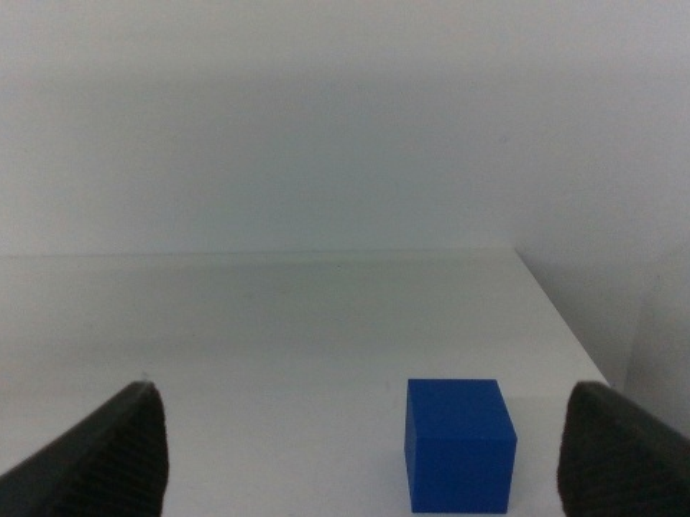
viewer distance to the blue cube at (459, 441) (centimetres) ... 31.3
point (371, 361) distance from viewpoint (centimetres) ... 48.2
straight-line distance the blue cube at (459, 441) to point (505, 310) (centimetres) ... 26.0
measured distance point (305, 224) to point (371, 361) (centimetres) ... 21.6
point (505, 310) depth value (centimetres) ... 55.7
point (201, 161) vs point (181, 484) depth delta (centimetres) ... 26.3
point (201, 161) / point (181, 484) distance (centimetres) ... 34.7
